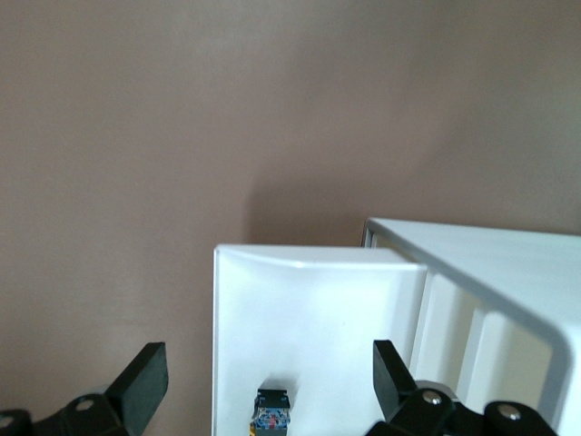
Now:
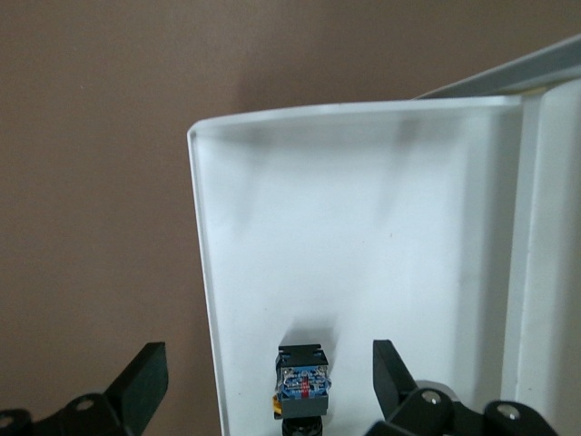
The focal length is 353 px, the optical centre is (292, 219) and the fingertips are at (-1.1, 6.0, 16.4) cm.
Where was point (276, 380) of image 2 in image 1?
[253, 412]
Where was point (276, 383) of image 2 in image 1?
[253, 414]
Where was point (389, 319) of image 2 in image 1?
[338, 377]
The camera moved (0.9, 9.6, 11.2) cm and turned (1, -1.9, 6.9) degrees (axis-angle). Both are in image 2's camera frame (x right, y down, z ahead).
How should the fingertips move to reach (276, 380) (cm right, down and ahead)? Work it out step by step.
Match in image 1: (253, 412)
Lens distortion: small
Without the rotation = (253, 412) rotated by (-1, 1.9, -6.9) degrees = (288, 422)
Shift in y = 422 - 380 = 42 px
Pixels from centre = 422 - 219 = 203 px
Depth = (focal length * move down - pixels from centre * move ahead) / shift = (353 * 9.6 - 203 * 11.2) / 42 = (3388.8 - 2273.6) / 42 = 1115.2 / 42 = 26.6 cm
Right of the camera = (x - centre x) * depth / focal length = (276 - 292) * 26.6 / 353 = -1.2 cm
Down from the camera = (y - centre y) * depth / focal length = (380 - 219) * 26.6 / 353 = 12.1 cm
From the fingertips = (right, down, depth) - fingertips = (-1.2, 12.1, 26.6) - (-1.1, 6.0, 16.4) = (-0.1, 6.1, 10.2) cm
Would closing now pinch that exact spot? no
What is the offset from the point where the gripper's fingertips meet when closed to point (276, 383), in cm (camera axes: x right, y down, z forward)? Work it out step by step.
Match in image 1: (253, 414)
Lens distortion: small
Without the rotation = (253, 414) rotated by (-1, 1.9, -6.9) degrees = (289, 424)
Shift in y = 424 - 383 = 41 px
Pixels from centre = 424 - 219 = 205 px
Depth = (focal length * move down - pixels from centre * move ahead) / shift = (353 * 9.6 - 205 * 11.2) / 41 = (3388.8 - 2296) / 41 = 1092.8 / 41 = 26.7 cm
Right of the camera = (x - centre x) * depth / focal length = (276 - 292) * 26.7 / 353 = -1.2 cm
Down from the camera = (y - centre y) * depth / focal length = (383 - 219) * 26.7 / 353 = 12.4 cm
From the fingertips = (right, down, depth) - fingertips = (-1.2, 12.4, 26.7) - (-1.1, 6.0, 16.4) = (-0.1, 6.4, 10.3) cm
Would closing now pinch that exact spot? no
